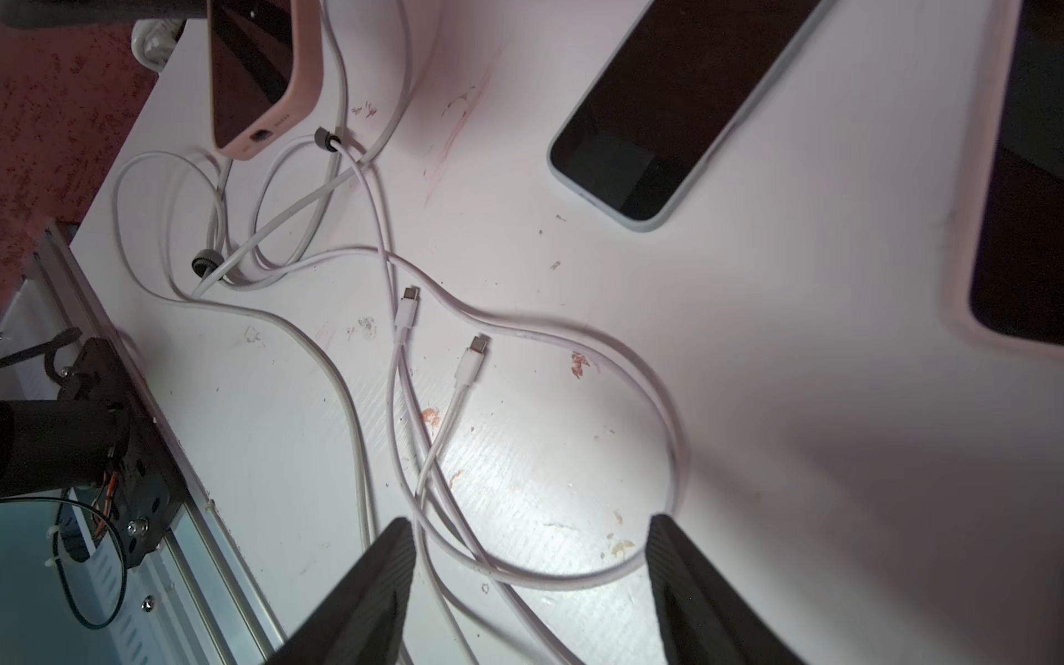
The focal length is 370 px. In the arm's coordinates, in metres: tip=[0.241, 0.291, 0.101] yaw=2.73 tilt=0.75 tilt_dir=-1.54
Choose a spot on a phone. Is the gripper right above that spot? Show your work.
Phone: at (704, 54)
Where the gripper would land: (597, 480)
Error right in the picture ≈ 0.060 m
Error up in the picture ≈ 0.191 m
Picture right, in the arm's axes = (cos(yaw), sin(yaw)) = (cos(2.73), sin(2.73)) = (-0.916, 0.400)
Picture up, in the arm's axes = (-sin(yaw), cos(yaw)) = (-0.400, -0.916)
Move = error right × picture right + error up × picture up = 0.060 × (-0.916, 0.400) + 0.191 × (-0.400, -0.916) = (-0.131, -0.151) m
New position = tip + move = (0.241, 0.291) + (-0.131, -0.151) = (0.110, 0.140) m
Distance to move = √((-0.131)² + (-0.151)²) = 0.200 m
Lined up (within 0.02 m)? 0.200 ≥ 0.02, so no
